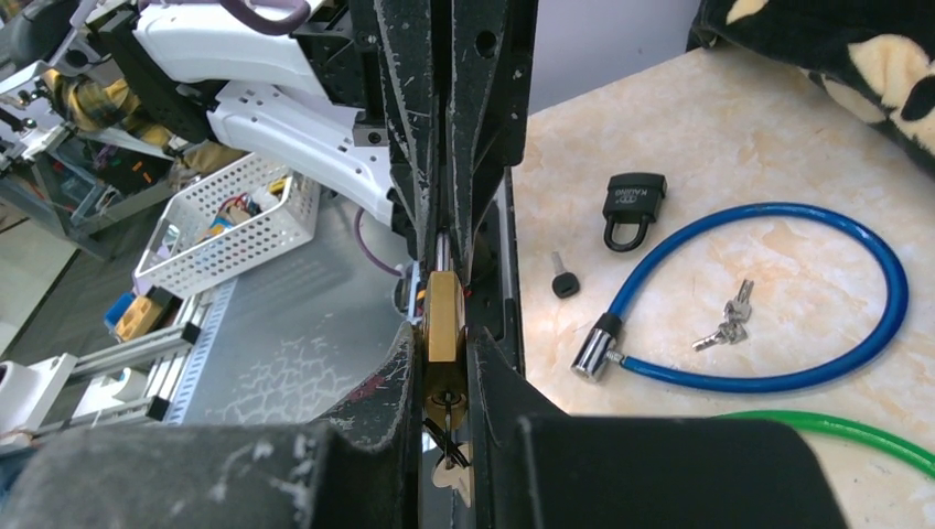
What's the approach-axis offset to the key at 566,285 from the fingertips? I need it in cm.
21.3
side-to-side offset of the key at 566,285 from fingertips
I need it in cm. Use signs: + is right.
+10.3
